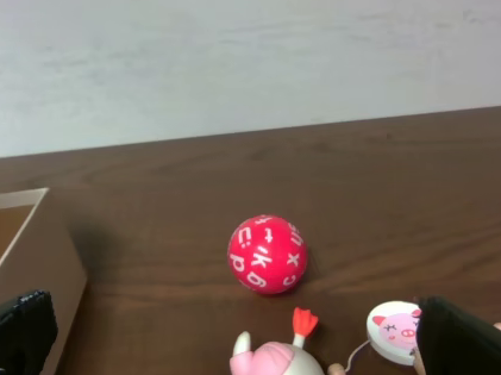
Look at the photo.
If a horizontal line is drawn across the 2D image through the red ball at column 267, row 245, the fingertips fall below it.
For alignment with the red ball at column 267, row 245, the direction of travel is right.
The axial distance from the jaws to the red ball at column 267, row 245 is 17 cm.
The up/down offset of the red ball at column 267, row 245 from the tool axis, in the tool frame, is 9 cm down.
